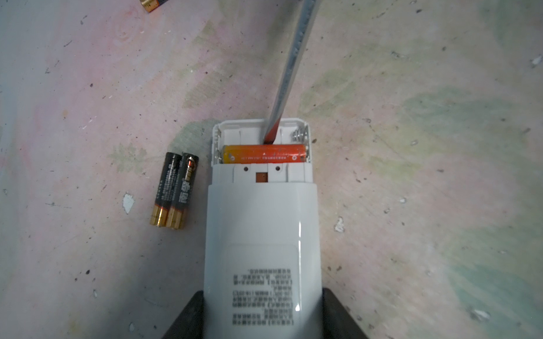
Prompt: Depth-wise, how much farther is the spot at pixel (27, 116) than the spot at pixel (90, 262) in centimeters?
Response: 4.7cm

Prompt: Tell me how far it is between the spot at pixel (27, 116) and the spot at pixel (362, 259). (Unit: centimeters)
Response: 29.6cm

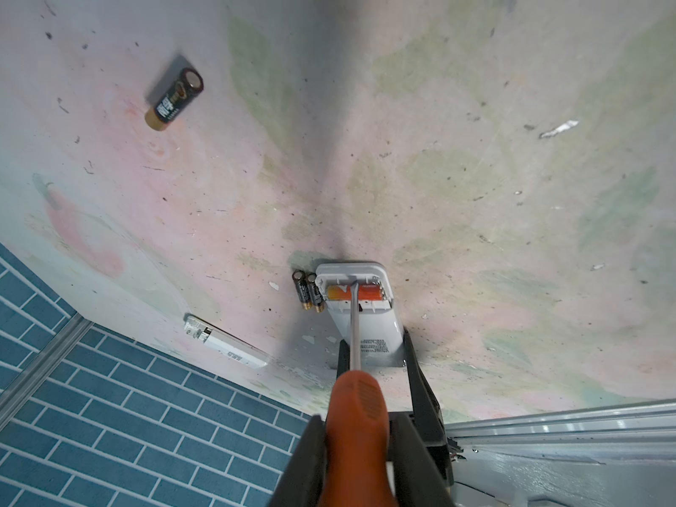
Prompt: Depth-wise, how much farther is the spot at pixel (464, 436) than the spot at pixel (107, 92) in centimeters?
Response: 25.3cm

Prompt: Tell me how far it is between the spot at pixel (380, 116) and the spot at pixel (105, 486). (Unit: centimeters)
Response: 87.9cm

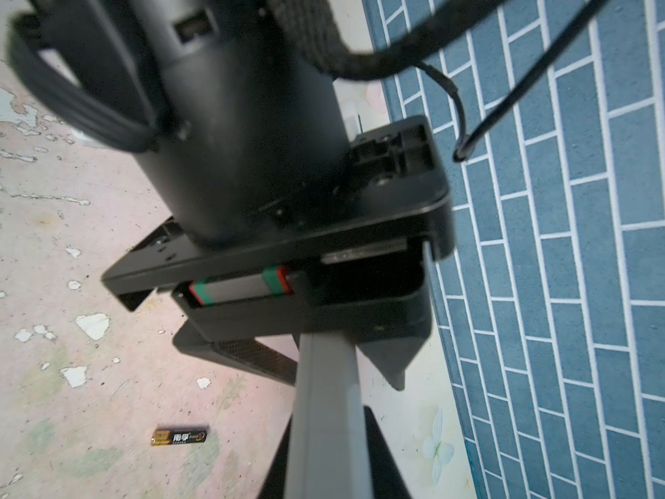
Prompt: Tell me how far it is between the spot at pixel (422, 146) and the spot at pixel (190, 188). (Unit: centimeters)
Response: 6.3cm

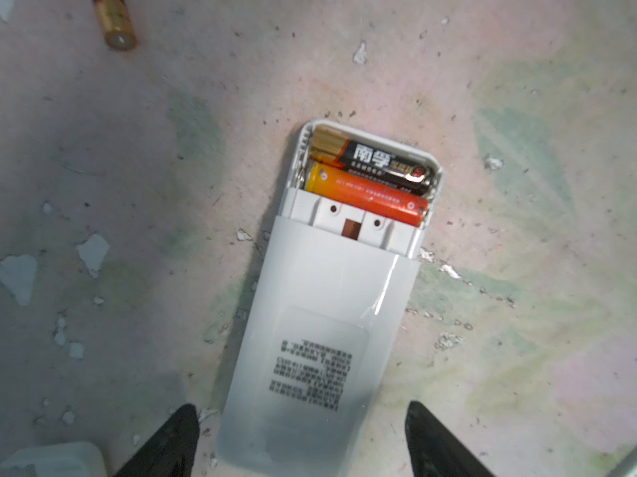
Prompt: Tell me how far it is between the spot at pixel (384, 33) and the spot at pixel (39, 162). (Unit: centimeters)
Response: 14.3cm

